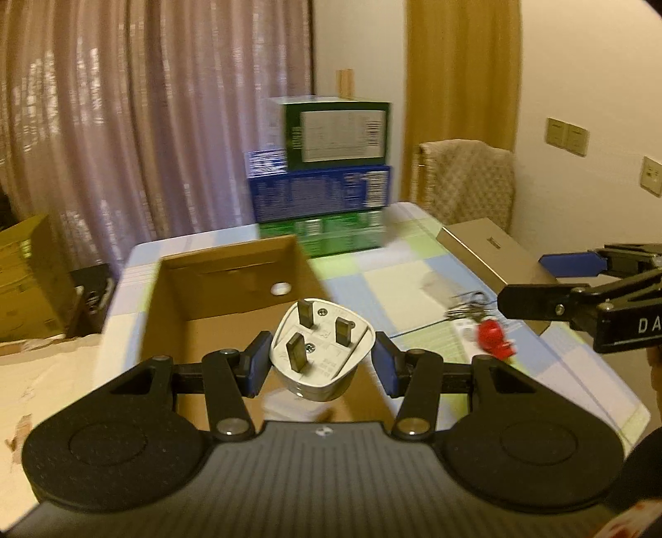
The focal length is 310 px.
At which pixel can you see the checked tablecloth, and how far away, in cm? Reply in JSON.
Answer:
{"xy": [397, 286], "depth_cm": 56.7}

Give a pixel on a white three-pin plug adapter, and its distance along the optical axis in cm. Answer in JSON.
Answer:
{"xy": [322, 348], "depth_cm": 14.3}

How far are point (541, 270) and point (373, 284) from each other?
1.285ft

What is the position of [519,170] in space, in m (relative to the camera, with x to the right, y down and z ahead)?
(0.723, -0.342, 0.943)

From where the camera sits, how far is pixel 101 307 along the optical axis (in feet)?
3.99

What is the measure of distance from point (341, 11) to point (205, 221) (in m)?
1.21

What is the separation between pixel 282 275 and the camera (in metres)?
0.49

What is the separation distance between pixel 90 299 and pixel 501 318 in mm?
1609

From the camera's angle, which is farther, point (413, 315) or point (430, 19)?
point (430, 19)

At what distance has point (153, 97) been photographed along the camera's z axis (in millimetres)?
1105

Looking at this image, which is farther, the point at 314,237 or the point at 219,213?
the point at 219,213

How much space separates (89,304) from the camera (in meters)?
1.16

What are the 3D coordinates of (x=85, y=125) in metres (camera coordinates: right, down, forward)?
(-1.167, -0.670, 1.058)

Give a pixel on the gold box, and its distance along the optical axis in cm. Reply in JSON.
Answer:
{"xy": [492, 257], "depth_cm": 17.1}

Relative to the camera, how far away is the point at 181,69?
1125 millimetres

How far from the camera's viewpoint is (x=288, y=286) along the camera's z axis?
51.2 cm

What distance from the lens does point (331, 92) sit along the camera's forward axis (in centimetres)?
118.6

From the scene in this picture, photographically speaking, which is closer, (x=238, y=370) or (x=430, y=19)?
(x=238, y=370)

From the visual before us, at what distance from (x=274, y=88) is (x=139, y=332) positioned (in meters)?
1.31

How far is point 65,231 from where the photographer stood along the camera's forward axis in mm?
1267

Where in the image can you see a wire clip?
[470,304]

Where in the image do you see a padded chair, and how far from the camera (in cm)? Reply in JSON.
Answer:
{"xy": [468, 186], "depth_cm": 87.0}

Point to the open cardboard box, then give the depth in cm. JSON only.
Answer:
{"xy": [232, 286], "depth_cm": 47.4}
